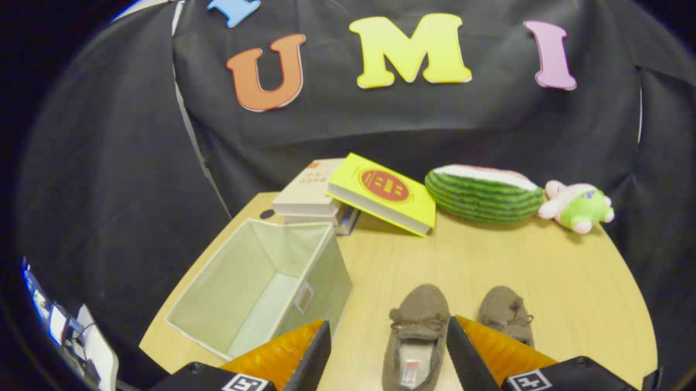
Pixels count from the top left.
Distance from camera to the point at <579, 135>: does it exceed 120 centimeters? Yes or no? no
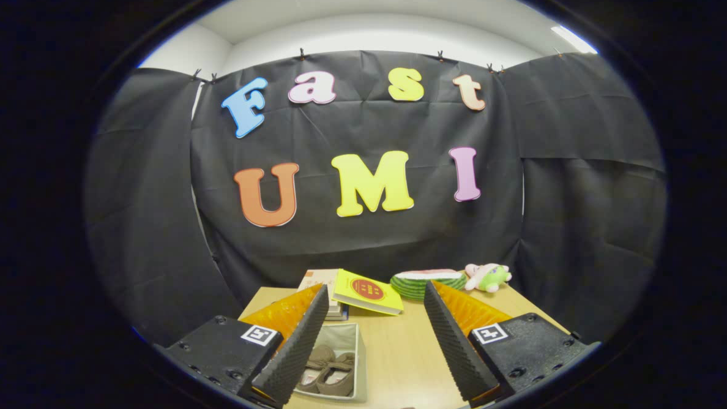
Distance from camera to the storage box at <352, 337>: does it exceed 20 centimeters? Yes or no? yes
